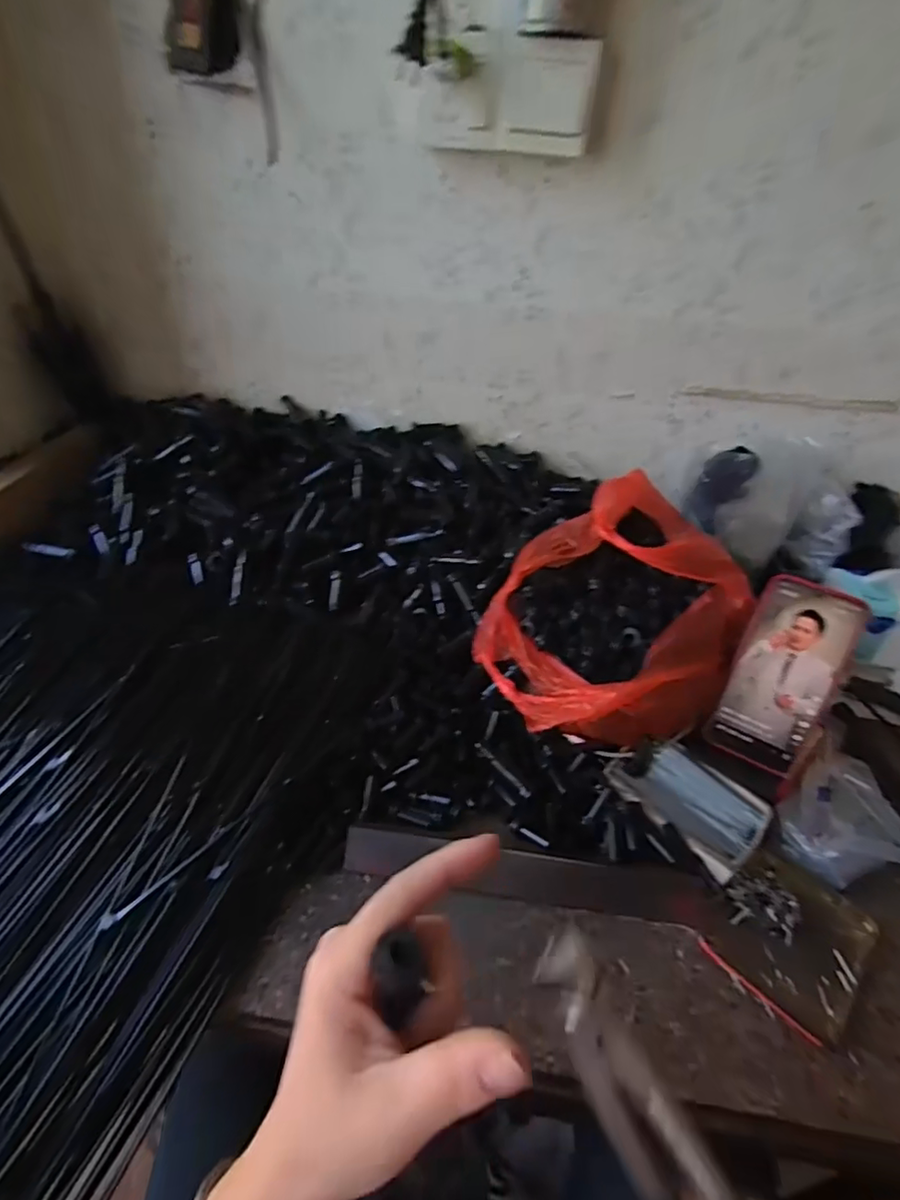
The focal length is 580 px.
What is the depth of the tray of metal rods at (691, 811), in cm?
51.5
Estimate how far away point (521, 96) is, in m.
0.538
